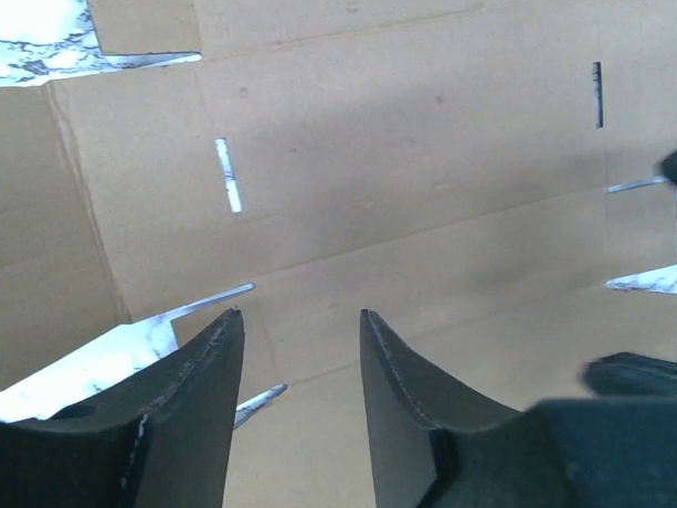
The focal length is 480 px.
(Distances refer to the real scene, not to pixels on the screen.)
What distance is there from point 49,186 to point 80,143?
0.020 meters

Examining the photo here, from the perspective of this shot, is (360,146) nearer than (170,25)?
No

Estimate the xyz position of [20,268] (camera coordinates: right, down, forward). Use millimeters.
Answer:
(-108, 5, 157)

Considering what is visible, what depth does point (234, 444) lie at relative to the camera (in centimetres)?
21.5

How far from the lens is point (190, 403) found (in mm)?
86

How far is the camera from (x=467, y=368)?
24.1 cm

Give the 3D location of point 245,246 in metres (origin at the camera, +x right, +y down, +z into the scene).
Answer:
(-0.039, -0.003, 0.199)

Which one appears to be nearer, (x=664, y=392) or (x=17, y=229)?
(x=664, y=392)

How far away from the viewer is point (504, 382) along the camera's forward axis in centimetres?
24.9

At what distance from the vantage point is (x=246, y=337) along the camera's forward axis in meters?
0.206

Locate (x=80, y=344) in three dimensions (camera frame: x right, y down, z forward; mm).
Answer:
(-99, 34, 178)

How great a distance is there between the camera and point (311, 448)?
0.226 meters

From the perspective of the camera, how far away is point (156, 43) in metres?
0.176

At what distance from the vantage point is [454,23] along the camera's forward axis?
0.206m

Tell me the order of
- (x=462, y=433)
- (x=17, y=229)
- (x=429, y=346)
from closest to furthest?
(x=462, y=433), (x=17, y=229), (x=429, y=346)

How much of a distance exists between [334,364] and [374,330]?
0.340 ft

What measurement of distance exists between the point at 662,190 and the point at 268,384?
0.732 ft

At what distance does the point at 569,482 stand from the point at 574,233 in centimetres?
23.4

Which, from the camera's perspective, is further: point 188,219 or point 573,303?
point 573,303

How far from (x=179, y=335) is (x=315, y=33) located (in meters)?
0.135

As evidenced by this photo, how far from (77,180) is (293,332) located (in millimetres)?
106

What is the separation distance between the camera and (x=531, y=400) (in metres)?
0.256

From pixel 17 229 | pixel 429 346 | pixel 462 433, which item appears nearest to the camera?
pixel 462 433
